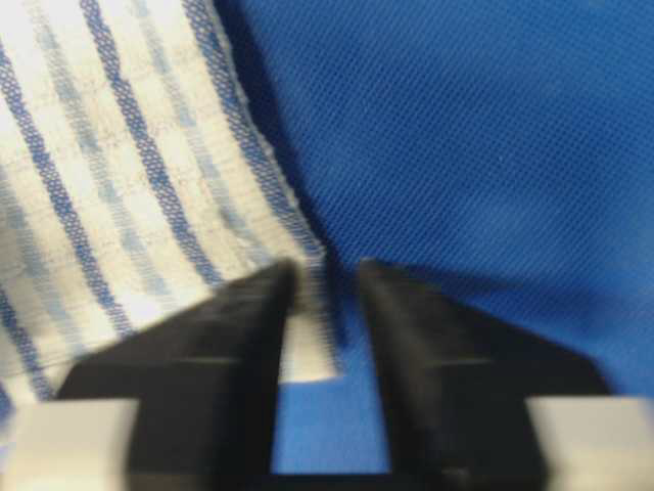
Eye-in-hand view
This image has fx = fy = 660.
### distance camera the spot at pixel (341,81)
Its depth is about 153 millimetres.

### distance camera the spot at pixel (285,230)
Its depth is about 163 millimetres.

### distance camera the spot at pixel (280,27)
Its depth is about 150 millimetres.

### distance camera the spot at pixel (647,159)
Its depth is about 152 millimetres.

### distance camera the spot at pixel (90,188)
Its depth is about 165 millimetres.

